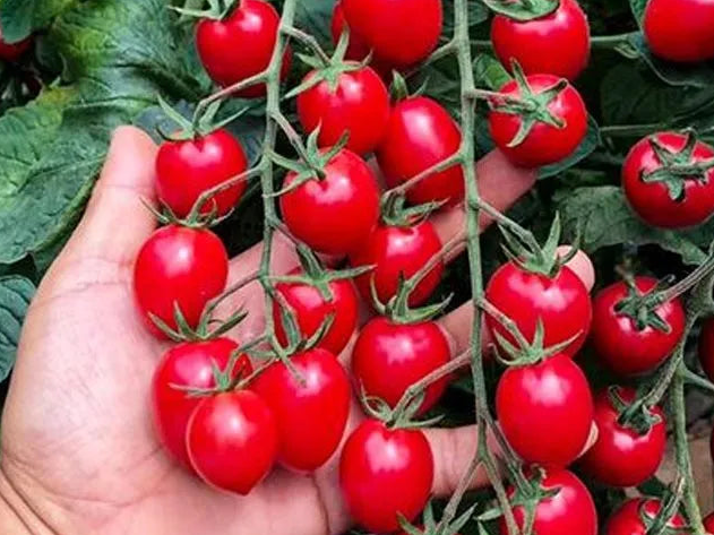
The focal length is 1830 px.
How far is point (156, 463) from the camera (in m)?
0.590
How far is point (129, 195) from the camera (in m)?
0.589
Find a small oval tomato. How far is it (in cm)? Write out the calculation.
Pixel: (307, 406)
Opposite edges: (304, 352), (309, 471)
Size in pixels = √((309 - 304)² + (471 - 352)²) = 119 px
True size ≈ 3.3 cm
Distance = focal length · true size / size in pixels = 1830 · 3.3 / 119 = 50.7 cm
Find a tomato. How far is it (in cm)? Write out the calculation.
Pixel: (187, 379)
Opposite edges: (160, 439), (221, 336)
Size in pixels = √((221 - 160)² + (439 - 336)²) = 120 px
True size ≈ 3.4 cm
Distance = focal length · true size / size in pixels = 1830 · 3.4 / 120 = 51.9 cm
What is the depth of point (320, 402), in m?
0.507
